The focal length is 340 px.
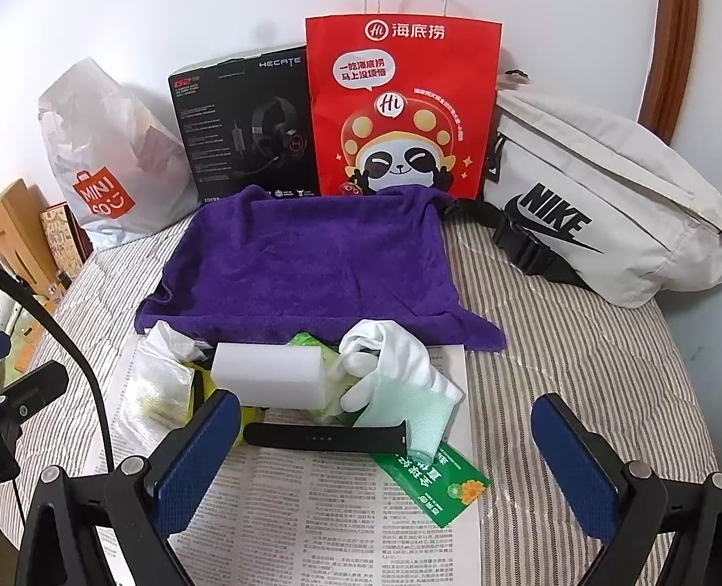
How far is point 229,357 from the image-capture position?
23.3 centimetres

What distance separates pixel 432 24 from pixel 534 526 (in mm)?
504

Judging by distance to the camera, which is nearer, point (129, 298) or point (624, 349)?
point (624, 349)

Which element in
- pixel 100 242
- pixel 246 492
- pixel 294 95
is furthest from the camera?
pixel 100 242

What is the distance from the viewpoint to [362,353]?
0.893 ft

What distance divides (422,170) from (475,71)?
6.03 inches

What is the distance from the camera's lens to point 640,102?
38.6cm

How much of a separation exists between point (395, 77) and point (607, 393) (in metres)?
0.423

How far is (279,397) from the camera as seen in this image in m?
0.236

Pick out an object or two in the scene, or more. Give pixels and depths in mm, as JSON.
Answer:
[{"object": "white glove", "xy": [396, 357], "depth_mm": 258}, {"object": "bubble-wrap pouch", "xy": [158, 390], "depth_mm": 261}, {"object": "white Nike waist bag", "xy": [613, 196], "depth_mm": 281}, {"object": "white foam block", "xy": [269, 374], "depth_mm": 228}, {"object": "red paper bag", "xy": [402, 107], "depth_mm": 375}, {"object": "purple towel", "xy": [313, 268], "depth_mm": 396}]

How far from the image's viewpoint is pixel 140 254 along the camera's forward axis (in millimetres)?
461

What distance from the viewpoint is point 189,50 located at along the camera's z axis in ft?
1.291

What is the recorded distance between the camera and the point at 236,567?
18.5 centimetres

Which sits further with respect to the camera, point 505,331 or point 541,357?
point 505,331

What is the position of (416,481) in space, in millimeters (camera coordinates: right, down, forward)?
(40, 146, 231)

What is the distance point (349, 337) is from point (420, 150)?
0.266 metres

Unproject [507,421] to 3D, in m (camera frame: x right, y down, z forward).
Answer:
(0.125, 0.112, 0.261)

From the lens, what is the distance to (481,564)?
0.594 ft
